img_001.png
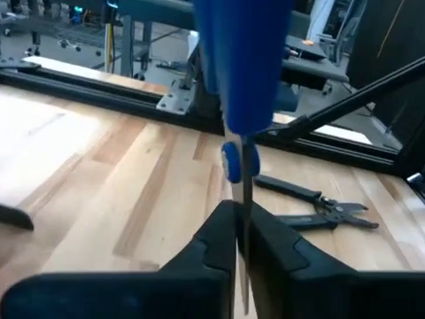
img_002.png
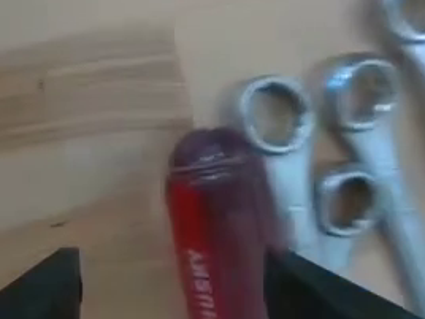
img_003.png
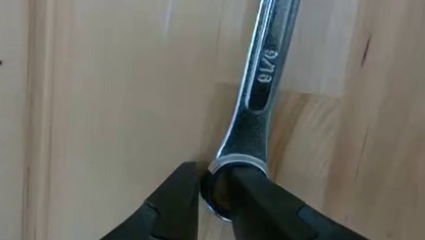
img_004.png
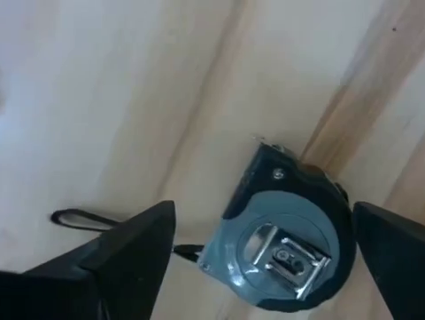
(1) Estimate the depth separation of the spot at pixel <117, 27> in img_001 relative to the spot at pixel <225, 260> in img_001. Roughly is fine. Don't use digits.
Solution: ninety-four centimetres
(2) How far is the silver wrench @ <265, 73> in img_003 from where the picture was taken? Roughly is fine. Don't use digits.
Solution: ten centimetres
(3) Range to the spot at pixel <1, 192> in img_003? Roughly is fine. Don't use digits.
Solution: ten centimetres
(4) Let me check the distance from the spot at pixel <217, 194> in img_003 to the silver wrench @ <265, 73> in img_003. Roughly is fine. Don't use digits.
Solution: four centimetres
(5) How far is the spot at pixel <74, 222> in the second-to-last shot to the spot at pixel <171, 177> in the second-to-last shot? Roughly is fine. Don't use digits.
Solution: four centimetres
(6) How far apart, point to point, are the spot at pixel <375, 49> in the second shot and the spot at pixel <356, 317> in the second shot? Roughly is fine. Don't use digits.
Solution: eleven centimetres
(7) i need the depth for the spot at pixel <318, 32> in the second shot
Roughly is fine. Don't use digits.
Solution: sixteen centimetres
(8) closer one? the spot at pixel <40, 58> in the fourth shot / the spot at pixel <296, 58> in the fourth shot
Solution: the spot at pixel <296, 58> in the fourth shot
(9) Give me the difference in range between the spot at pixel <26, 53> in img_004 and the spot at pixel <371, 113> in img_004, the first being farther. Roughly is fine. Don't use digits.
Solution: three centimetres
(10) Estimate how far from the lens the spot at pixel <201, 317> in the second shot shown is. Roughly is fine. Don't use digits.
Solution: thirteen centimetres
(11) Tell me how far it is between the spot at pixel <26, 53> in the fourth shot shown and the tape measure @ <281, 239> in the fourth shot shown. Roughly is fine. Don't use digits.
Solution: fifteen centimetres
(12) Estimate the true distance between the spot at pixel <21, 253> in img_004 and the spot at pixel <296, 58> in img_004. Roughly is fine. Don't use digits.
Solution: nineteen centimetres
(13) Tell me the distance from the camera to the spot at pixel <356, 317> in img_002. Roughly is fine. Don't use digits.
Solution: eight centimetres
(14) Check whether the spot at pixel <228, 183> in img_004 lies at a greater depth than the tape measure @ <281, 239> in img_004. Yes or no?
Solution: yes
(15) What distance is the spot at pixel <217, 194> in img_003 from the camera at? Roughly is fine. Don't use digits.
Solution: ten centimetres
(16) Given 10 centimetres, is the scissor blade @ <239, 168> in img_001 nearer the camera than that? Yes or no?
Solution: yes
